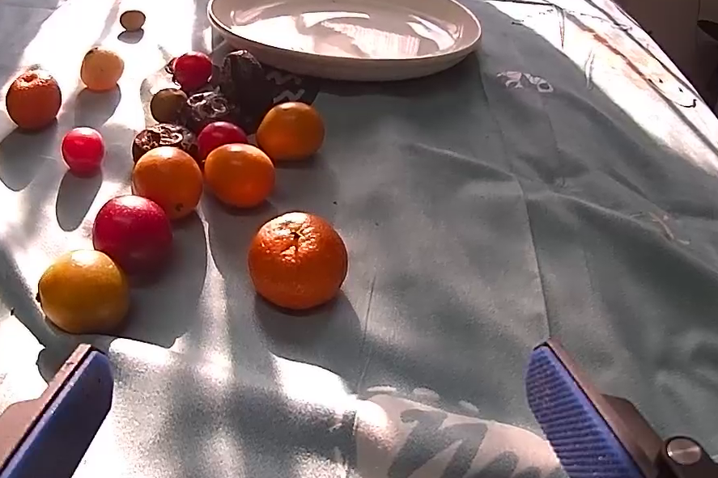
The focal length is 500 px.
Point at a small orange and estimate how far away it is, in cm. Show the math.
Pixel: (298, 260)
Opposite edges: (248, 260), (347, 260)
Apparent size = 347 − 248 = 99 px
Real size ≈ 4.4 cm
Distance = focal length × real size / apparent size = 500 × 4.4 / 99 = 22.2 cm
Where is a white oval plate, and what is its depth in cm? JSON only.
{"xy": [308, 23], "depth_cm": 48.1}
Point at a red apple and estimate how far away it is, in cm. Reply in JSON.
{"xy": [132, 227], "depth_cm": 22.2}
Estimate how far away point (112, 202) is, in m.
0.228
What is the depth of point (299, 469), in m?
0.149
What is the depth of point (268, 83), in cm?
34.2
